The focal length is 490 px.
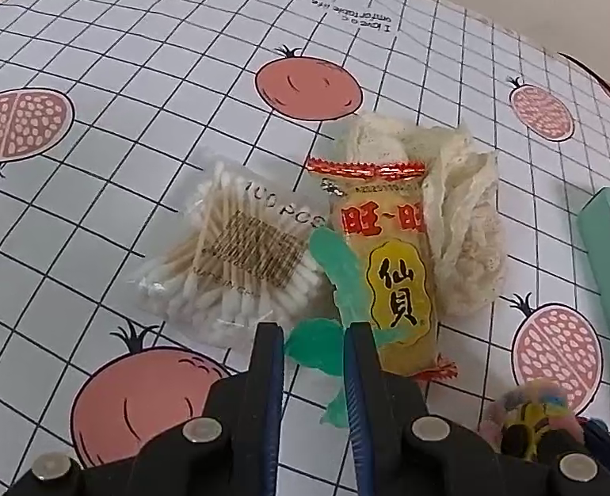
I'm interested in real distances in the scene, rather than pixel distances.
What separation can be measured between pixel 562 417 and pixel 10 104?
312 mm

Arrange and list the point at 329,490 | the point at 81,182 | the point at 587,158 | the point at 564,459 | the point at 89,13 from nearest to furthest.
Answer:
the point at 564,459 < the point at 329,490 < the point at 81,182 < the point at 89,13 < the point at 587,158

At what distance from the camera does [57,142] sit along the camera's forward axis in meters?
0.229

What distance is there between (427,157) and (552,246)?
0.115 meters

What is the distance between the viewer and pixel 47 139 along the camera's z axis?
0.229 m

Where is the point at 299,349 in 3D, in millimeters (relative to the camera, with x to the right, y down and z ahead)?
(-2, 30, 142)

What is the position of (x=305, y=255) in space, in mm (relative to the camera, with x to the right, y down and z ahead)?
(0, 3, 195)

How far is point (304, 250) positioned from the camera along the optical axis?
195 mm

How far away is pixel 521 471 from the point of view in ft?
0.238

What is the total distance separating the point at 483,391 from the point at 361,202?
0.106 m

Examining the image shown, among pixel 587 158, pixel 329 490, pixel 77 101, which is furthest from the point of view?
pixel 587 158

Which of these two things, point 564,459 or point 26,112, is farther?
point 26,112

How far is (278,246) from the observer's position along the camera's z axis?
193mm

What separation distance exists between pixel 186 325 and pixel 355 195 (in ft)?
0.274

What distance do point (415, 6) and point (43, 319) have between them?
1.258 ft

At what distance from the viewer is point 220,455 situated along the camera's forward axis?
0.077 m

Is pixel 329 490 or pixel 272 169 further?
pixel 272 169

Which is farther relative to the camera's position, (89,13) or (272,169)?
(89,13)

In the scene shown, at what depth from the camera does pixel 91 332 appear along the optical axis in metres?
0.184

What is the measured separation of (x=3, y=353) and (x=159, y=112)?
0.153m

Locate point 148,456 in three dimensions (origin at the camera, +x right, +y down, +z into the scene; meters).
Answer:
(-0.026, 0.035, 0.073)

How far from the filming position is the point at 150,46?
28.4cm

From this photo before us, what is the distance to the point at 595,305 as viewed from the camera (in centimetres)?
25.3
